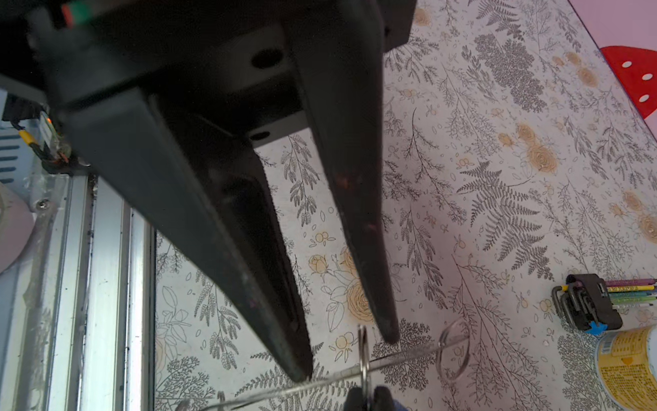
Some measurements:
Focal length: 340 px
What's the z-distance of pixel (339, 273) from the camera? 13.0 in
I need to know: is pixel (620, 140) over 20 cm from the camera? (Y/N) Y
